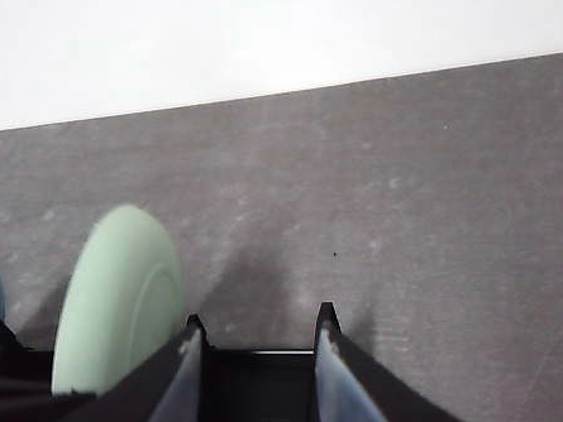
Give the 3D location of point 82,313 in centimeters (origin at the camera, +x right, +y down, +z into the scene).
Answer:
(-10.7, 5.5, 30.2)

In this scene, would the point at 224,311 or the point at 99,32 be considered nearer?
the point at 224,311

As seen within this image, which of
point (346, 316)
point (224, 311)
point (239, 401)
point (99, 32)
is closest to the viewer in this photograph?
point (239, 401)

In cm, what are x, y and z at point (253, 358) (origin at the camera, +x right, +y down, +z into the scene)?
(-2.3, 12.3, 47.1)

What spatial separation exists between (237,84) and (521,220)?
1.353ft

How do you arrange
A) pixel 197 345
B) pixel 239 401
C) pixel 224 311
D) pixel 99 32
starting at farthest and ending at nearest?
pixel 99 32, pixel 224 311, pixel 239 401, pixel 197 345

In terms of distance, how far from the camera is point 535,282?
479 mm

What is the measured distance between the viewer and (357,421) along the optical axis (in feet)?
0.32

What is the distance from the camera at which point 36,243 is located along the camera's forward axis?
2.177 ft

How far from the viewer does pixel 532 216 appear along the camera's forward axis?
52.6cm

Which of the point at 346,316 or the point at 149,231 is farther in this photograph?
the point at 346,316

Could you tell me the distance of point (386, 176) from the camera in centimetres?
60.7

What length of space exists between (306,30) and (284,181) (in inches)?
7.98

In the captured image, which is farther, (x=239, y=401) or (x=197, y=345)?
(x=239, y=401)

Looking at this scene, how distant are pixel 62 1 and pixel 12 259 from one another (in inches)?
13.02

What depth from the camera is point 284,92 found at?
2.508 feet

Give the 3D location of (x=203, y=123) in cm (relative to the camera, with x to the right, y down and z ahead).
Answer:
(-10.4, -11.7, 75.7)

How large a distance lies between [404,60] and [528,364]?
41.9 centimetres

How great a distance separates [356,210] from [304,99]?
0.711 ft

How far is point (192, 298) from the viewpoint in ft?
1.81

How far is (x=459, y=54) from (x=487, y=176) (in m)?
0.20

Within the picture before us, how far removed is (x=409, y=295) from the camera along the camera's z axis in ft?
1.64

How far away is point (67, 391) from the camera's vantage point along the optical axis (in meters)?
0.29
